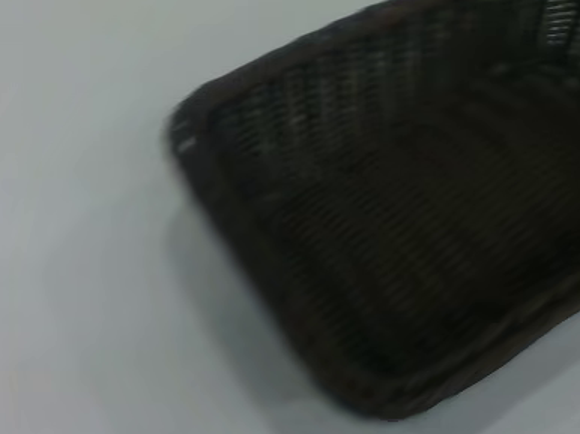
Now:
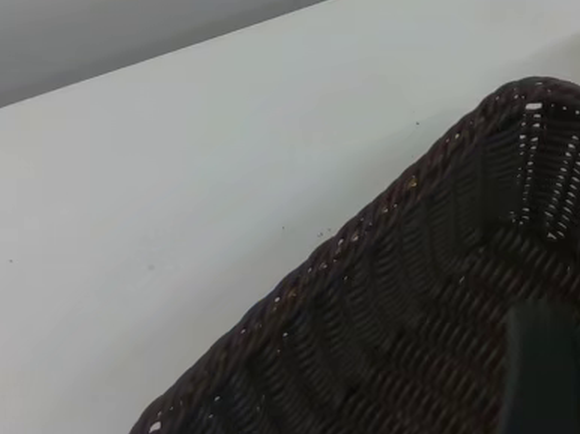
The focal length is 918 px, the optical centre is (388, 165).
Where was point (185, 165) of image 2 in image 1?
out of view
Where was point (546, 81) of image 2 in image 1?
out of view
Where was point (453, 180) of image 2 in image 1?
out of view
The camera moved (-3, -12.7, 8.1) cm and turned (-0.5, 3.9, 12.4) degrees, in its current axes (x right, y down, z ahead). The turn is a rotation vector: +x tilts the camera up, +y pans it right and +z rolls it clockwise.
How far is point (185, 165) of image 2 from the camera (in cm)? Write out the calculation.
Same point in image 1: out of view, so can't triangulate
Depth by eye ≈ 60.4 cm
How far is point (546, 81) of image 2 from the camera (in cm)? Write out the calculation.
Same point in image 1: out of view, so can't triangulate
Depth by eye ≈ 49.6 cm
